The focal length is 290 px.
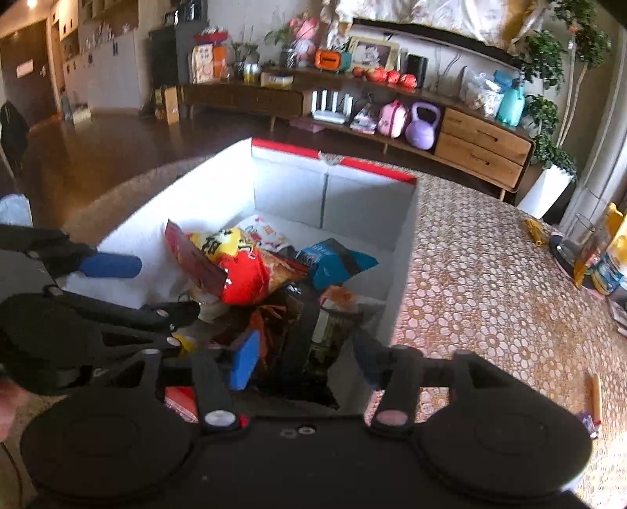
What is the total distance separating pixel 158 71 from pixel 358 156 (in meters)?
1.92

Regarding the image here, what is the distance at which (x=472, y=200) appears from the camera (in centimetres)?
47.9

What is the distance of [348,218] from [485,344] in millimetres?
217

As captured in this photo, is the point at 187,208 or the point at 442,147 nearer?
the point at 187,208

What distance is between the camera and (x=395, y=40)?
1.32 metres

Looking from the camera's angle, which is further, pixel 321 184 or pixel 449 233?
pixel 449 233

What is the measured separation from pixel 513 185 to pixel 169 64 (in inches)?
101.55

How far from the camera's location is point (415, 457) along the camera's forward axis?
0.145ft

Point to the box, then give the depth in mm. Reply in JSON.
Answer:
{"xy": [290, 188], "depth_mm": 352}

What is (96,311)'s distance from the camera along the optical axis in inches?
4.05

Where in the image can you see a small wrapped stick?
[595,395]

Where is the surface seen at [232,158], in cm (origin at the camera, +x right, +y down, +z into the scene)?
(-8.5, -12.4, 30.8)

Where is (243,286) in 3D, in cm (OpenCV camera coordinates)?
(-4.7, 1.3, 20.7)

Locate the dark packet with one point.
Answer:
[324,333]

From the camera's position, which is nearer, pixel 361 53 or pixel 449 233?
pixel 449 233

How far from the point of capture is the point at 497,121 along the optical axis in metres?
1.12

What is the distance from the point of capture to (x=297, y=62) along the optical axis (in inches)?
61.69

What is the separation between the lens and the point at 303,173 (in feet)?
1.08

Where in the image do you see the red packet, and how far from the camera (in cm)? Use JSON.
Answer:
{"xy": [241, 271], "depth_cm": 20.7}

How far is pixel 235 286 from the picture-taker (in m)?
0.20

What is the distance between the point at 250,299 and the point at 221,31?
2502 millimetres
